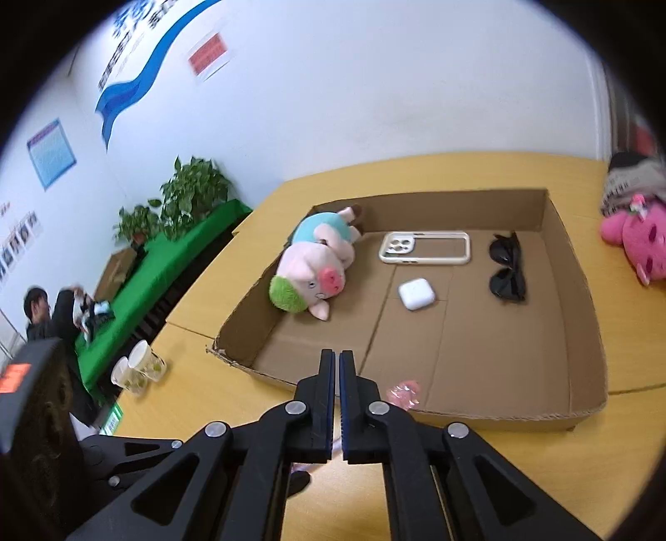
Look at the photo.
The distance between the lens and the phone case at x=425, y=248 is 41 cm.
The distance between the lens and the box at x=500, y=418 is 14 cm.
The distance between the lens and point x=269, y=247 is 63 cm.
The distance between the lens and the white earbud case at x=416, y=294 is 33 cm.
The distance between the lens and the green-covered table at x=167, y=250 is 113 cm.
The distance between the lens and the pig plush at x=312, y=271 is 35 cm.
